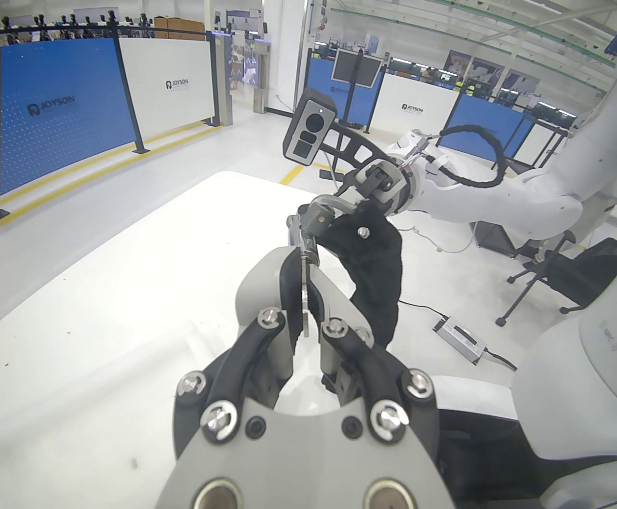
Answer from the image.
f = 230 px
The surface at 467,276 closer than the surface at 309,341?
A) Yes B) No
Answer: B) No
Which one is more in the foreground, the surface at 518,74 or the surface at 499,367?
A) the surface at 518,74 B) the surface at 499,367
Answer: B) the surface at 499,367
The surface at 214,86 is how far from the camera?
A) 5.06 metres B) 2.95 metres
Answer: B) 2.95 metres
I want to know how far the surface at 214,86 is from the surface at 518,74.
A) 4.56 metres B) 2.35 metres
Answer: A) 4.56 metres
Tell me the distance from the camera to the surface at 470,337.
A) 1.84 metres B) 1.13 metres
Answer: B) 1.13 metres
the depth at the surface at 124,89?
A) 2.08 metres B) 0.66 metres C) 1.17 metres
Answer: A) 2.08 metres
